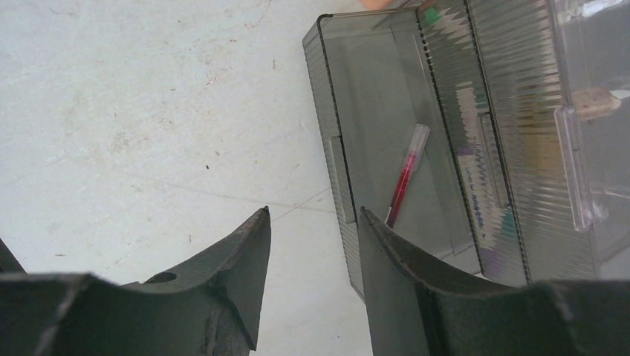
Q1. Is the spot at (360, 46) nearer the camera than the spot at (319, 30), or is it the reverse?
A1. The spot at (319, 30) is in front.

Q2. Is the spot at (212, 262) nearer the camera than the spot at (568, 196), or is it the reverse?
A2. The spot at (212, 262) is in front.

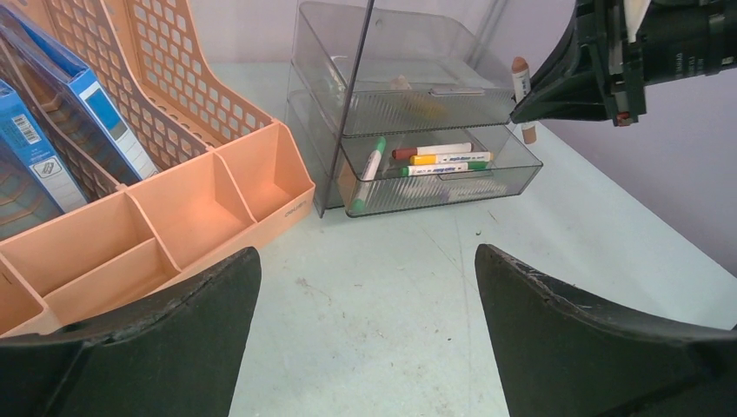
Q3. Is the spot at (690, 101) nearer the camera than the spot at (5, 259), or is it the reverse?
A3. The spot at (5, 259) is in front.

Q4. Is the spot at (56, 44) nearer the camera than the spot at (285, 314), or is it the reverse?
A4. The spot at (56, 44) is in front.

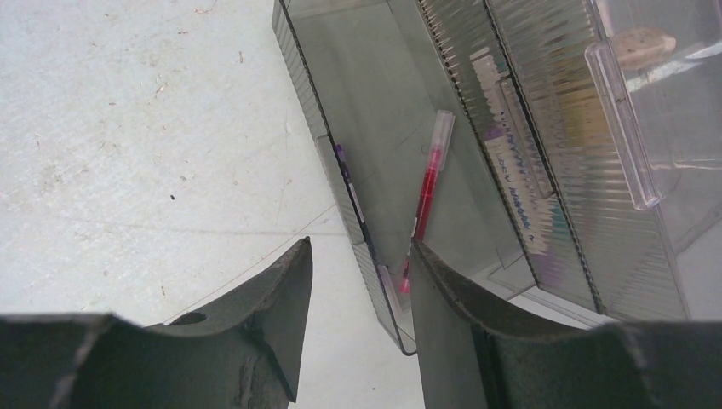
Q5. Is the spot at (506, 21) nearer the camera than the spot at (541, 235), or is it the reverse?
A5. The spot at (506, 21) is in front.

